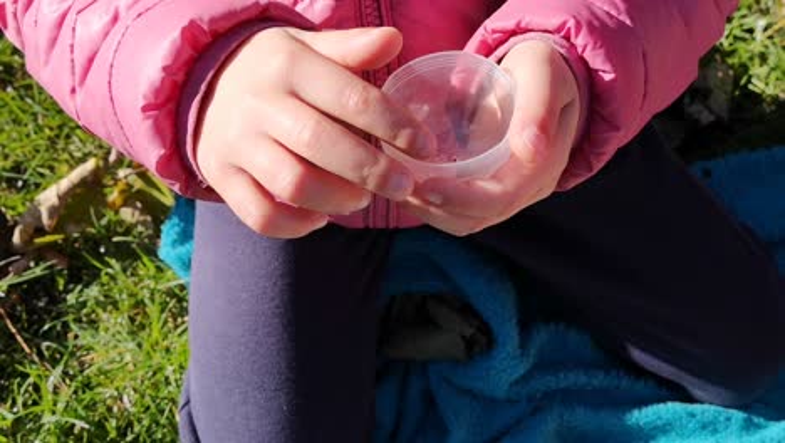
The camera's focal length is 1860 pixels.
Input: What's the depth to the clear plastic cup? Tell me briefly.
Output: 34.1 inches, roughly.
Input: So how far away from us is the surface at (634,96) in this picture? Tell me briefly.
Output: About 36.0 inches.
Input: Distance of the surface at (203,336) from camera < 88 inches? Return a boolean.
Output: true
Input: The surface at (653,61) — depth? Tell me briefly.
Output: 36.6 inches, roughly.
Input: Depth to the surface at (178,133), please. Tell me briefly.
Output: 35.0 inches.
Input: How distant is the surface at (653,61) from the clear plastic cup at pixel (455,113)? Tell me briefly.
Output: approx 4.8 inches
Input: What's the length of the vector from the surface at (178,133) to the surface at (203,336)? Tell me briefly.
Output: roughly 8.5 inches
